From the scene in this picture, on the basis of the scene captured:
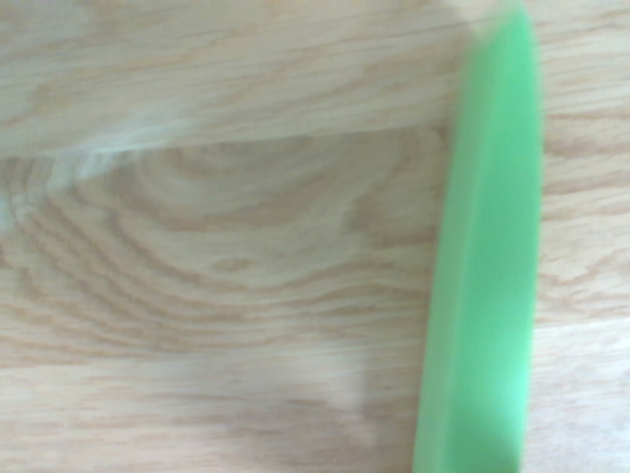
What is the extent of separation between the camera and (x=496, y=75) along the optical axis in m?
0.14

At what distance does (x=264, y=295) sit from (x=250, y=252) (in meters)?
0.01

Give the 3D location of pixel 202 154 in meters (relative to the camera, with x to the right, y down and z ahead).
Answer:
(-0.028, -0.019, 0.145)

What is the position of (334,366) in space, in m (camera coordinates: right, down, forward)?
(0.004, 0.033, 0.146)

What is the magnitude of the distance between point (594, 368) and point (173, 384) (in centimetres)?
10.2

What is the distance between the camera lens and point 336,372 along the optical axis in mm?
146

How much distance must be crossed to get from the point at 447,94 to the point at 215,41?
0.06m

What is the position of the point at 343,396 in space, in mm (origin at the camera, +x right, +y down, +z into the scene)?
(7, 40, 146)

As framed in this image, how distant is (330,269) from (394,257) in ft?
0.05

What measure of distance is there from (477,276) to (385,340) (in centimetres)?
2.7

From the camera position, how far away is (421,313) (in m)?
0.15

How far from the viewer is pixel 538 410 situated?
146 millimetres

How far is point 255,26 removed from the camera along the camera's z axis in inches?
5.68

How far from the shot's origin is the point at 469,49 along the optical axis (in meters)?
0.14

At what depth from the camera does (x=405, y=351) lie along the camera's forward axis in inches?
5.74

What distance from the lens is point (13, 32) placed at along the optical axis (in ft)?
0.47

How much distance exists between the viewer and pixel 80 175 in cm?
14.5

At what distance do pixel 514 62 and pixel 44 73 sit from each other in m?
0.11
